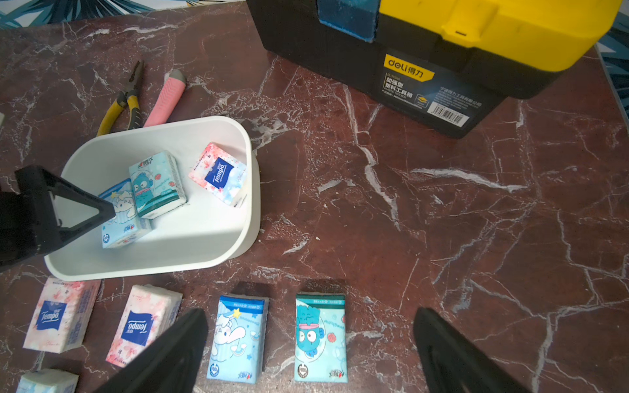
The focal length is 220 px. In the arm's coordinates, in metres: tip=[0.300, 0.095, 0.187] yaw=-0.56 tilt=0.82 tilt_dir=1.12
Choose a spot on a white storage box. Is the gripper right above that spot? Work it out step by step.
White storage box: at (251, 205)
Spot straight below the gripper: (326, 296)
Error right in the picture ≈ -0.075 m
Error up in the picture ≈ 0.083 m
Picture right, in the arm's axes = (cos(yaw), sin(yaw)) = (cos(-0.56), sin(-0.56)) = (0.847, -0.531)
Picture up, in the arm's axes = (-sin(yaw), cos(yaw)) = (0.531, 0.847)
Move = error right × picture right + error up × picture up = -0.075 × (0.847, -0.531) + 0.083 × (0.531, 0.847) = (-0.019, 0.110) m
Goal = tip + move = (0.300, 0.095) + (-0.019, 0.110) = (0.281, 0.205) m
Distance to move = √((-0.019)² + 0.110²) = 0.112 m
Lined up (within 0.02 m)? 0.112 ≥ 0.02, so no
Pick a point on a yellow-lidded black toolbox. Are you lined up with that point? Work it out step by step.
Yellow-lidded black toolbox: at (442, 50)
Spot straight below the gripper: (326, 296)
Error right in the picture ≈ 0.109 m
Error up in the picture ≈ 0.189 m
Picture right, in the arm's axes = (cos(yaw), sin(yaw)) = (cos(-0.56), sin(-0.56)) = (0.847, -0.531)
Picture up, in the arm's axes = (-sin(yaw), cos(yaw)) = (0.531, 0.847)
Move = error right × picture right + error up × picture up = 0.109 × (0.847, -0.531) + 0.189 × (0.531, 0.847) = (0.193, 0.102) m
Goal = tip + move = (0.300, 0.095) + (0.193, 0.102) = (0.493, 0.197) m
Distance to move = √(0.193² + 0.102²) = 0.218 m
Lined up (within 0.02 m)? 0.218 ≥ 0.02, so no
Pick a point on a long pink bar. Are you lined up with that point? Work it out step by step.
Long pink bar: at (167, 98)
Spot straight below the gripper: (326, 296)
Error right in the picture ≈ -0.248 m
Error up in the picture ≈ 0.267 m
Picture right, in the arm's axes = (cos(yaw), sin(yaw)) = (cos(-0.56), sin(-0.56)) = (0.847, -0.531)
Picture up, in the arm's axes = (-sin(yaw), cos(yaw)) = (0.531, 0.847)
Move = error right × picture right + error up × picture up = -0.248 × (0.847, -0.531) + 0.267 × (0.531, 0.847) = (-0.068, 0.358) m
Goal = tip + move = (0.300, 0.095) + (-0.068, 0.358) = (0.232, 0.453) m
Distance to move = √((-0.068)² + 0.358²) = 0.364 m
Lined up (within 0.02 m)? 0.364 ≥ 0.02, so no
